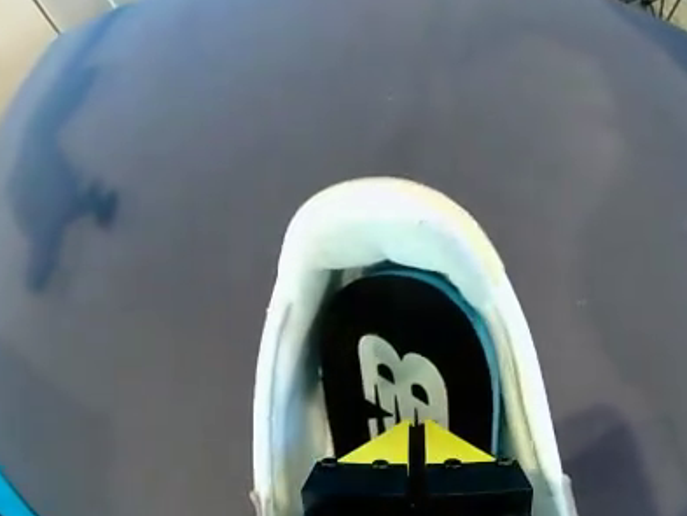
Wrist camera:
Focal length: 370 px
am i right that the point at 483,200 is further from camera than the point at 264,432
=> Yep.
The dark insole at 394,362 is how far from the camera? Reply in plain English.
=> 105 mm, roughly.
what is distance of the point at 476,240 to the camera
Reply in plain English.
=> The point at 476,240 sits about 77 mm away.
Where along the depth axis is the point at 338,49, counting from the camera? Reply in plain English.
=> 263 mm or so.
